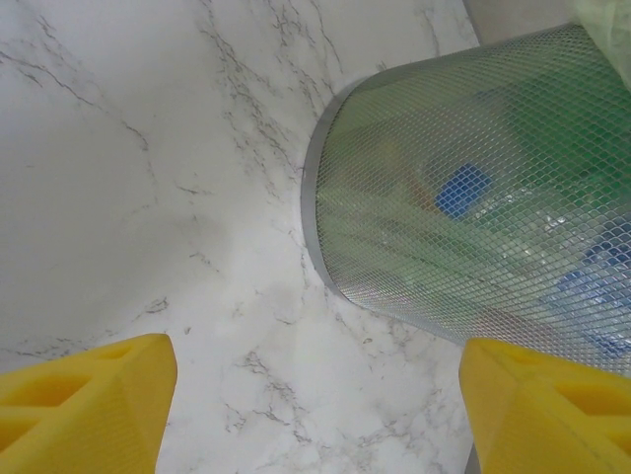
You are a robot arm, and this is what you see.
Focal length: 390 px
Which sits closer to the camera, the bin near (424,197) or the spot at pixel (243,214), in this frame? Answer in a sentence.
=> Measured from the camera, the closer of the bin near (424,197) and the spot at pixel (243,214) is the bin near (424,197).
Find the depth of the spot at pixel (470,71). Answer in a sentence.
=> The distance from the camera to the spot at pixel (470,71) is 8.7 in.
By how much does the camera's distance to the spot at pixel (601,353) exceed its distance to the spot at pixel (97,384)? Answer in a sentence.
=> How much farther the spot at pixel (601,353) is than the spot at pixel (97,384) from the camera: 4.0 in.
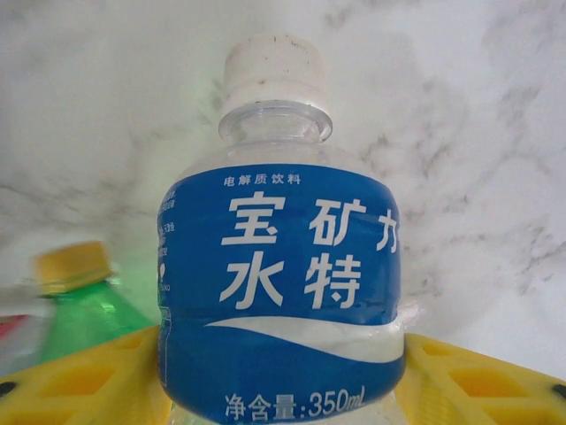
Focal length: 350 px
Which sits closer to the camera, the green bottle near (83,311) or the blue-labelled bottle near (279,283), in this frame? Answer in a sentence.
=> Measured from the camera, the closer of the green bottle near (83,311) and the blue-labelled bottle near (279,283) is the blue-labelled bottle.
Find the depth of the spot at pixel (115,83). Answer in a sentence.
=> The distance from the camera to the spot at pixel (115,83) is 7.2 in.
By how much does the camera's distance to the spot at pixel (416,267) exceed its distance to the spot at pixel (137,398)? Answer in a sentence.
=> How much farther the spot at pixel (416,267) is than the spot at pixel (137,398) from the camera: 4.9 in.
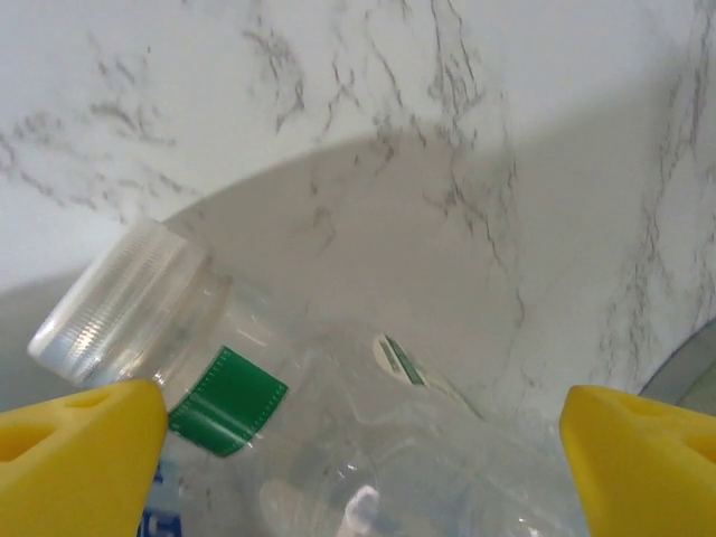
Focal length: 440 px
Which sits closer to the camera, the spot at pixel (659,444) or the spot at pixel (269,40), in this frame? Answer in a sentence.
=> Measured from the camera, the closer of the spot at pixel (659,444) and the spot at pixel (269,40) is the spot at pixel (659,444).
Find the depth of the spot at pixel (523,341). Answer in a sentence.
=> The distance from the camera to the spot at pixel (523,341) is 7.6 in.
